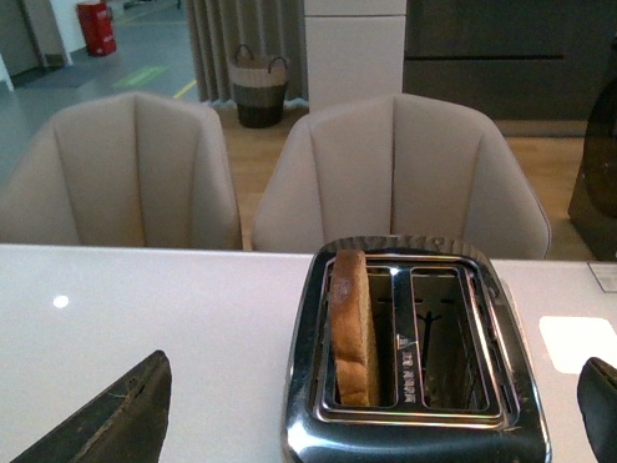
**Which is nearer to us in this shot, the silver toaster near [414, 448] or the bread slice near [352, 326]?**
Looking at the silver toaster near [414, 448] and the bread slice near [352, 326], the camera sits closer to the silver toaster.

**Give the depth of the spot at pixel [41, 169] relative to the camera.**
The spot at pixel [41, 169] sits 96.4cm from the camera.

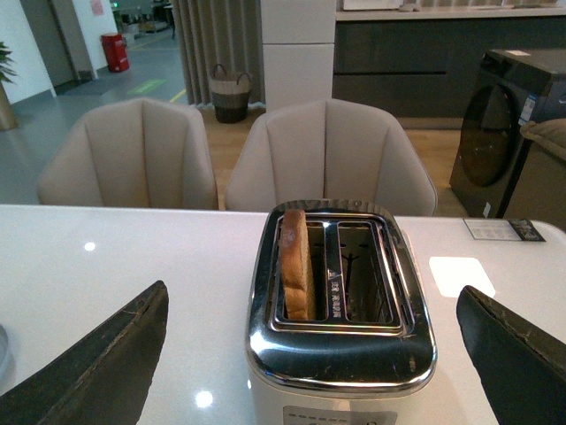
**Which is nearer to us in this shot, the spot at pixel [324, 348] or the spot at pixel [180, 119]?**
Looking at the spot at pixel [324, 348] and the spot at pixel [180, 119], the camera sits closer to the spot at pixel [324, 348].

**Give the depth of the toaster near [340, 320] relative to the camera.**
The toaster near [340, 320] sits 28.6cm from the camera.

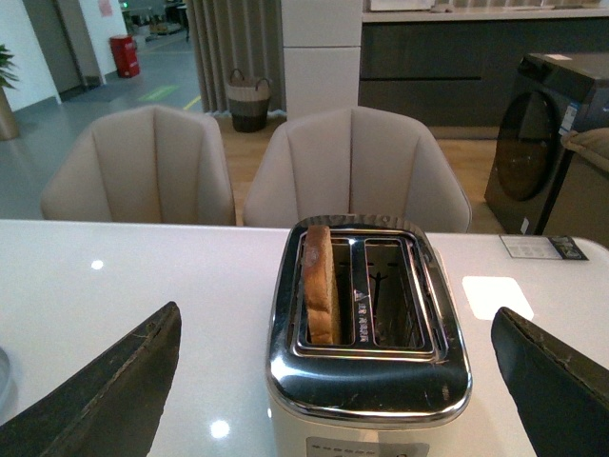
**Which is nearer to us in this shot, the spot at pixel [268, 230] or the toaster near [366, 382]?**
Looking at the spot at pixel [268, 230] and the toaster near [366, 382], the camera sits closer to the toaster near [366, 382].

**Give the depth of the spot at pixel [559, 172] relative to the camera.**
The spot at pixel [559, 172] sits 161.7cm from the camera.

